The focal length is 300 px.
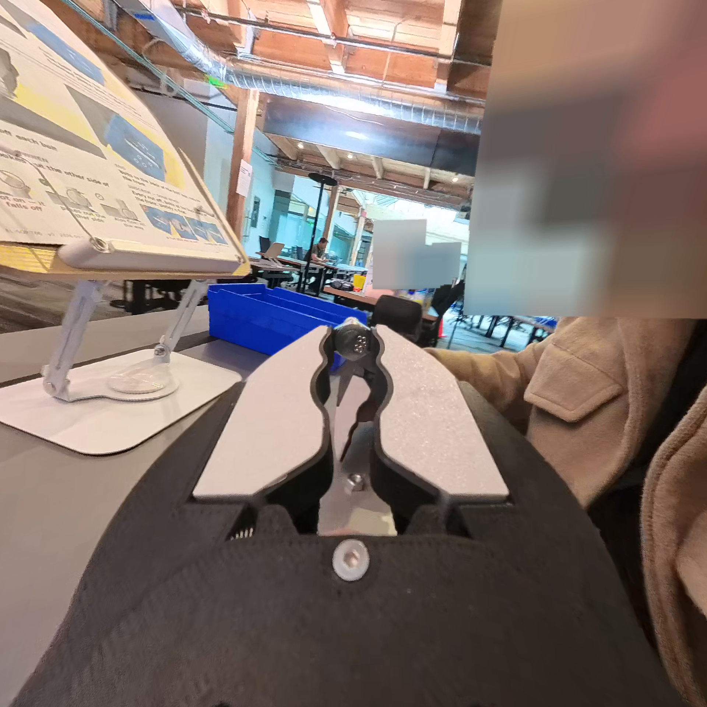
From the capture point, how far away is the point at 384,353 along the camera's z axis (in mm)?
107

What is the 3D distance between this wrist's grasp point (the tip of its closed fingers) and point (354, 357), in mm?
13

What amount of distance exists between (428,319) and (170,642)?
1887mm

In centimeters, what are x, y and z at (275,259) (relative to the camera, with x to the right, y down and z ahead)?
(-105.3, -128.3, 403.0)

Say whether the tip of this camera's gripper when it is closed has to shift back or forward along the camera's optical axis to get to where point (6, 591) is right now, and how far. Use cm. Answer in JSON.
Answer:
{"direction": "forward", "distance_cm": 2.0}

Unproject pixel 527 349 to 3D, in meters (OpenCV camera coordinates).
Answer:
(0.271, -0.006, 0.462)

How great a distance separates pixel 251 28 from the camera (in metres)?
3.522

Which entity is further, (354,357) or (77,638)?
(354,357)

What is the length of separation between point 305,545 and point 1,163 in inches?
13.13

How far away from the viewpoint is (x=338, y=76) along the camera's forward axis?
338.2cm

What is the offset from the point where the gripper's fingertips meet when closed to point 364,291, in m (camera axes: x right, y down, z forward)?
(0.077, -0.416, 1.885)

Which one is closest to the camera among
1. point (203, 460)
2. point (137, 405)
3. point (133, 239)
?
point (203, 460)

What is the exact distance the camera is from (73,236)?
0.231 metres

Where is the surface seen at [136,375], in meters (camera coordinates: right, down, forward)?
(-0.277, 0.028, 0.378)

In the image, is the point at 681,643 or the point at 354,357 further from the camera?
the point at 681,643

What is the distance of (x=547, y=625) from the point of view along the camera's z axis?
1.66 inches

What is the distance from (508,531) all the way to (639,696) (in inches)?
0.88

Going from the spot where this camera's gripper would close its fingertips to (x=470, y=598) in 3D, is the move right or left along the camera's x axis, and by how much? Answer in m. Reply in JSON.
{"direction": "right", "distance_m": 0.018}

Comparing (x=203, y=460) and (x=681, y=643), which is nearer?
(x=203, y=460)

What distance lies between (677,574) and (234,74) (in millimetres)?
5069

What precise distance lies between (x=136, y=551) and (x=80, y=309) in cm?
30.8

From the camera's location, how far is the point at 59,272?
8.40 inches

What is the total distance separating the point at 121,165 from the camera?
315mm

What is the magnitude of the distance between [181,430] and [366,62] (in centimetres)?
482.2

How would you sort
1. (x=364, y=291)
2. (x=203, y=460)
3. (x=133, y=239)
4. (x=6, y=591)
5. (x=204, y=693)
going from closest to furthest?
(x=204, y=693)
(x=203, y=460)
(x=6, y=591)
(x=133, y=239)
(x=364, y=291)

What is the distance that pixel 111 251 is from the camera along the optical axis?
0.233 m

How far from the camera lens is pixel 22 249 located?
0.198 meters
